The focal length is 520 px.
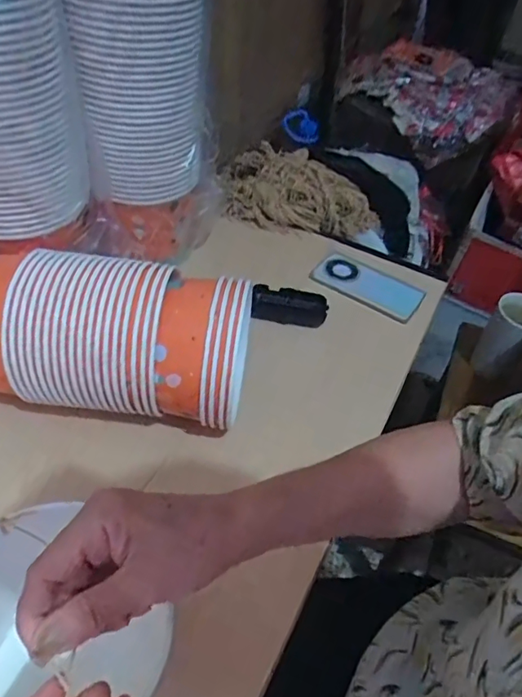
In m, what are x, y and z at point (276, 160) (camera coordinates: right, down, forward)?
(0.026, -0.324, 0.896)

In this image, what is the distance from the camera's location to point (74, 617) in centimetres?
27.6

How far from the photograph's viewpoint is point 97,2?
19.67 inches

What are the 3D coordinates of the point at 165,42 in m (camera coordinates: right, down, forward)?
(-0.098, -0.313, 0.532)

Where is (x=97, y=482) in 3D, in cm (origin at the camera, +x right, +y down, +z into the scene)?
(-18.0, 14.8, 57.3)

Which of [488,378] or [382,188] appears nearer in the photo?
[488,378]

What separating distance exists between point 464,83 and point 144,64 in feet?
4.285

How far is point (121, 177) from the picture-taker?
626mm

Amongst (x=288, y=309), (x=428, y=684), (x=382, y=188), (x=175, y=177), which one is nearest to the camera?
(x=428, y=684)

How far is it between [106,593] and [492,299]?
1303 mm

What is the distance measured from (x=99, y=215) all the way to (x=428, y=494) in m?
0.479

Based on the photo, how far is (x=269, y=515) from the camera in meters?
0.332

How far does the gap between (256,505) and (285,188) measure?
63.9 centimetres

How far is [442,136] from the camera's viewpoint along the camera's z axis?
147.6 cm

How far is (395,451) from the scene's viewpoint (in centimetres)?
38.3

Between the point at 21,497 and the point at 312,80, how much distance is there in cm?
141.0

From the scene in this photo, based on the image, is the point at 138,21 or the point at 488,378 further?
the point at 488,378

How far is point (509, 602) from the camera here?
300mm

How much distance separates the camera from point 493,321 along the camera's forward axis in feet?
2.994

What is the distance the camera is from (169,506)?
30.8cm

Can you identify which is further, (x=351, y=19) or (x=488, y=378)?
(x=351, y=19)

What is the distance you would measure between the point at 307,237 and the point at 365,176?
1.733 ft

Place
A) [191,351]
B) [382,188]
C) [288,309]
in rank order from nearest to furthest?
[191,351] < [288,309] < [382,188]
